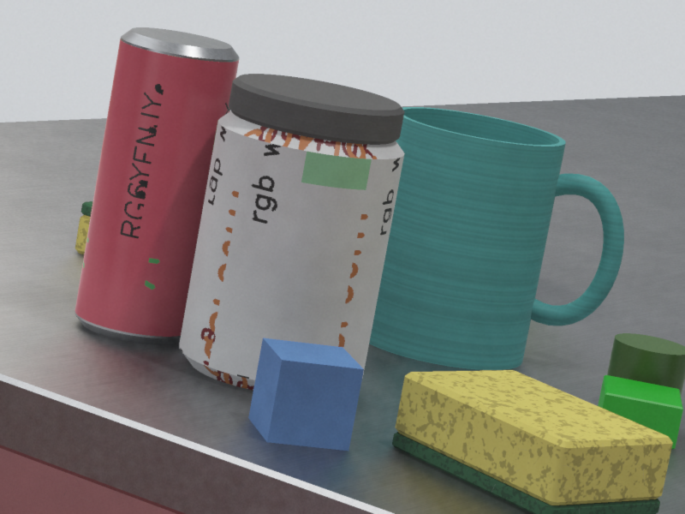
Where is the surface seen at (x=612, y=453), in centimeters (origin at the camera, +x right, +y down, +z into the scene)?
(10.5, 7.6, 111.3)

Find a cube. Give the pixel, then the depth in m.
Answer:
[306,394], 1.141 m

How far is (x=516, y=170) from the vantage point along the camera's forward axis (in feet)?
4.33

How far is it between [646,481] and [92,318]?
0.902ft

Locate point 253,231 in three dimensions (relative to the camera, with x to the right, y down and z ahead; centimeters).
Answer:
(-3.7, -1.1, 120.5)

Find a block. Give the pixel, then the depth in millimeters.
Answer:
[644, 404], 1249 millimeters

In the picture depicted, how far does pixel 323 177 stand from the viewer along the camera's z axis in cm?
119.7

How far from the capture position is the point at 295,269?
3.950 ft

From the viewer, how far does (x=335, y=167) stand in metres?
1.20

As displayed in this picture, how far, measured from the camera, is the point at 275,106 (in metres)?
1.20

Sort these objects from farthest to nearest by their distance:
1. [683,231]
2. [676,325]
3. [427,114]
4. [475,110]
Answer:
[475,110] → [683,231] → [676,325] → [427,114]

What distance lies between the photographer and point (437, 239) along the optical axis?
1.32 m

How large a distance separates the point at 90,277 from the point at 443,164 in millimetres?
173

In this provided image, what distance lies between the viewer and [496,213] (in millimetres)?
1321

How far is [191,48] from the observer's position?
1241mm

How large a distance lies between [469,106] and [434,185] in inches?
36.61

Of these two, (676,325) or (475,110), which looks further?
(475,110)

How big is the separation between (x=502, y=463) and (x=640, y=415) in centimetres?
14.7

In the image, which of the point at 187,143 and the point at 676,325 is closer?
the point at 187,143
